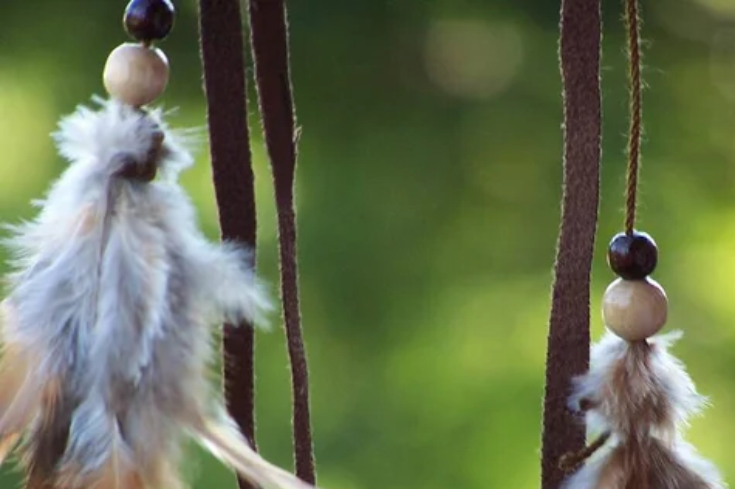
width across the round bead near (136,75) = 0.4 inches
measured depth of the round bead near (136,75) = 10.8 inches
